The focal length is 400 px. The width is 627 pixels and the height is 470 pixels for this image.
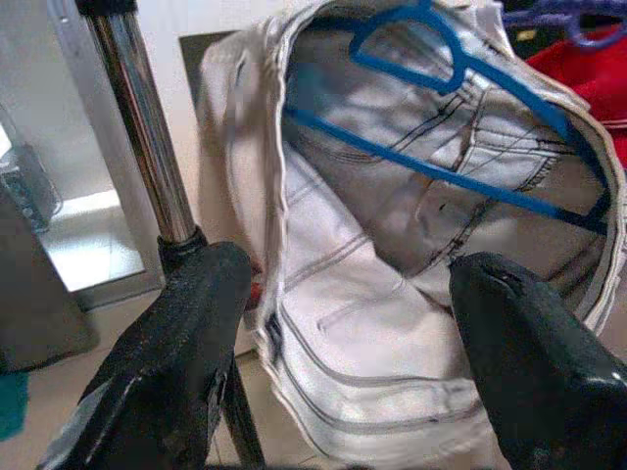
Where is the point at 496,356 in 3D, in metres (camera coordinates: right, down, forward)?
(0.035, 0.024, 0.079)

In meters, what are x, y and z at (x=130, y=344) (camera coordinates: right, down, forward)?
(-0.030, 0.018, 0.064)

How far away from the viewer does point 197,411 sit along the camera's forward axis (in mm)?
69

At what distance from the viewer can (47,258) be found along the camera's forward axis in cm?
93.7

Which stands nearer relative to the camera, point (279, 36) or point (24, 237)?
point (279, 36)

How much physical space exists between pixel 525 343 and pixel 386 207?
218 millimetres

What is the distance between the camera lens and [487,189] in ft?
0.819

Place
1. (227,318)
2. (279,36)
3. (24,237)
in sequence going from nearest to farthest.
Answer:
(227,318), (279,36), (24,237)

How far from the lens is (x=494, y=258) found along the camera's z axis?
0.302 feet

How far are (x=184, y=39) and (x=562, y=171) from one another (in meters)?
0.645

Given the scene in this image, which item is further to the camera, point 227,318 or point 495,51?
point 495,51

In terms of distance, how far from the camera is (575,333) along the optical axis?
0.065m

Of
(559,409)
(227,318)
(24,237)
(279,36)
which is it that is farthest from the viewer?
(24,237)

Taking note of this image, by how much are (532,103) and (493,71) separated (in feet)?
0.092

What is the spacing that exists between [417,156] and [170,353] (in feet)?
0.757

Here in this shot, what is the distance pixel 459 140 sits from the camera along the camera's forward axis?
0.251m

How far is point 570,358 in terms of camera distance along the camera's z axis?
61mm

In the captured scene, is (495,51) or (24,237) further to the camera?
(24,237)

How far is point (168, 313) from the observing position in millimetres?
70

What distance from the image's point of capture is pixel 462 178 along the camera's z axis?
0.253m

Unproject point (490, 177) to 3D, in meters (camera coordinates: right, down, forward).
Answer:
(0.108, -0.035, 0.249)

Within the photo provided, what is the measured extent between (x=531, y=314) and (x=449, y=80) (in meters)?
0.205

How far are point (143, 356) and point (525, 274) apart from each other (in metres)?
0.073
